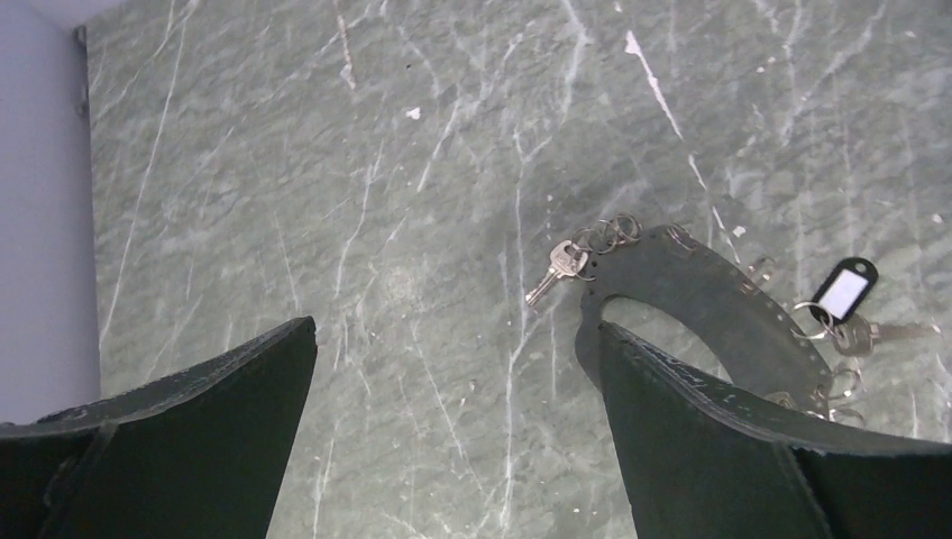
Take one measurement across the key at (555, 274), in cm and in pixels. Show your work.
Actual size ≈ 5.3 cm
Edge pixels: (532, 305), (577, 246)
Size in the image = √((577 − 532)² + (305 − 246)²) = 74 px
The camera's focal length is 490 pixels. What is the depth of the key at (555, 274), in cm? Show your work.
Depth = focal length × actual size ÷ size in the image = 490 × 5.3 ÷ 74 = 35.1 cm
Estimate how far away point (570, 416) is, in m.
0.315
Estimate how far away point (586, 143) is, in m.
0.357
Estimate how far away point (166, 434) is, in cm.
7.8
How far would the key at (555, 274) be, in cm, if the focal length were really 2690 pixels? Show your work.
Depth = focal length × actual size ÷ size in the image = 2690 × 5.3 ÷ 74 = 192.7 cm
